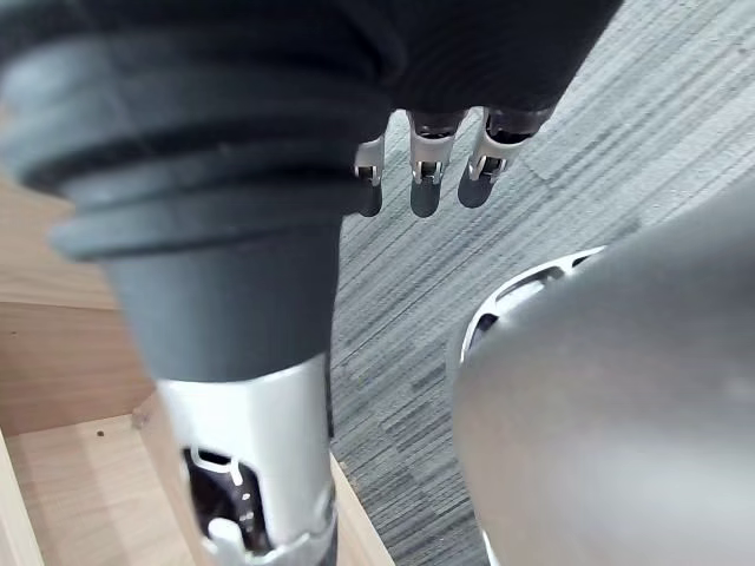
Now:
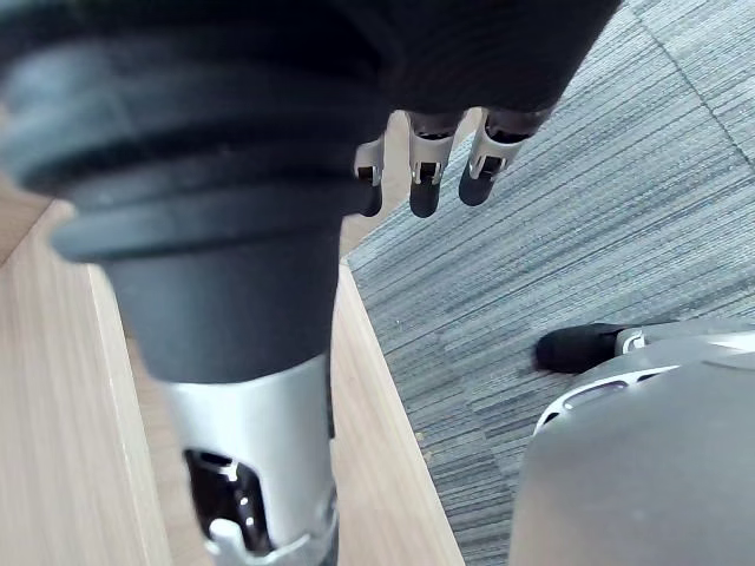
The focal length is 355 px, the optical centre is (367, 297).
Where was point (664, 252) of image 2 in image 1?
[498, 265]
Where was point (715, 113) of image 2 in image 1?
hidden
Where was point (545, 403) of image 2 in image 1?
[437, 409]
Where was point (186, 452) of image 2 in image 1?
on the gripper
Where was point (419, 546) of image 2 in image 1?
out of view
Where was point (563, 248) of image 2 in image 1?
[425, 273]
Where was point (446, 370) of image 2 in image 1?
[355, 398]
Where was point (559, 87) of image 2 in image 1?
on the gripper
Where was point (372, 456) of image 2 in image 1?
hidden
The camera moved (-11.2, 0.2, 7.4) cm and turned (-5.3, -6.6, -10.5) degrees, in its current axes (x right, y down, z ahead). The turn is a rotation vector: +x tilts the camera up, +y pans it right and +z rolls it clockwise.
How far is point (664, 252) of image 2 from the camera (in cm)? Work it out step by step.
Match in image 1: (498, 265)
Lens distortion: small
Without the rotation = (498, 265) rotated by (5.3, 6.6, 10.5) degrees = (555, 259)
Parallax in x = 555 - 664 = -109 px
Pixels from centre = 555 - 367 = 188 px
Depth = (focal length · move right - pixels from centre · move ahead) / parallax = (355 · (-11.2) - 188 · 7.4) / (-109) = (-3976 - 1391.2) / (-109) = -5367.2 / (-109) = 49.2 cm
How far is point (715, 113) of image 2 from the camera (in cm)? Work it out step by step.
Match in image 1: hidden, so can't triangulate
Depth ≈ 47.4 cm
